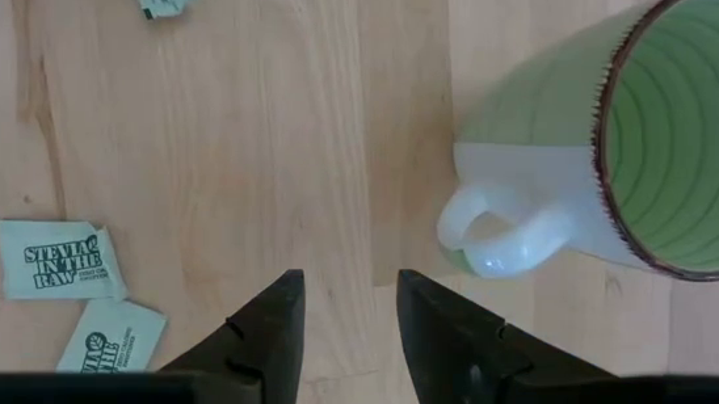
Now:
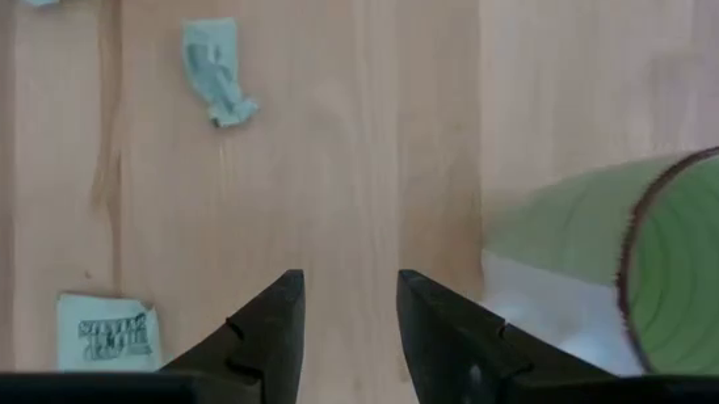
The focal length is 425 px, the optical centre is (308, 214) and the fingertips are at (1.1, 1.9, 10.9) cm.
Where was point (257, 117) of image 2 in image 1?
[197, 7]
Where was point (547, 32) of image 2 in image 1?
out of view
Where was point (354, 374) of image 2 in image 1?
[326, 283]
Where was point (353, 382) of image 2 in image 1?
[326, 291]
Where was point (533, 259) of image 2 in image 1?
[506, 136]
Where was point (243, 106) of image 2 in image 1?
out of view
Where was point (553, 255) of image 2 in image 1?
[527, 128]
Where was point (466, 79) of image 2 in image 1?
out of view
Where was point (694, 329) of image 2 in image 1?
[676, 195]
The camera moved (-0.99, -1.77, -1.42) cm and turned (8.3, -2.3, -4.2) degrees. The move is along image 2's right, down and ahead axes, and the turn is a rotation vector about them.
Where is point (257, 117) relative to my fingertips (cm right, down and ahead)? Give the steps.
Same point in image 1: (197, 7)
Lens distortion: small
Without the rotation = (197, 7) rotated by (-8.3, 2.3, 4.2) degrees = (233, 74)
Disparity in y = 74 - 117 = -43 px
Pixels from centre = 74 - 214 = -140 px
Depth = (focal length · move down - pixels from centre · move ahead) / disparity = (425 · (-1.77) - (-140) · (-1.42)) / (-43) = (-752.25 - 198.8) / (-43) = -951.05 / (-43) = 22.1 cm
Right of the camera = (x - centre x) · depth / focal length = (257 - 308) · 22.1 / 425 = -2.7 cm
Down from the camera = (y - centre y) · depth / focal length = (117 - 214) · 22.1 / 425 = -5.0 cm
Offset = (right, down, depth) - fingertips = (-2.7, -5.0, 22.1) - (1.1, 1.9, 10.9) = (-3.8, -6.9, 11.2) cm
Would closing now pinch that exact spot? no
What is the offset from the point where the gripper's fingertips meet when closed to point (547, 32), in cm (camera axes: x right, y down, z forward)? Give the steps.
Same point in image 1: out of view, so can't triangulate
Depth ≈ 24.0 cm
Right of the camera ≈ 13.7 cm
Down from the camera ≈ -10.5 cm
Offset = (right, down, depth) - fingertips = (13.7, -10.5, 24.0) - (1.1, 1.9, 10.9) = (12.6, -12.4, 13.1) cm
Would closing now pinch that exact spot? no
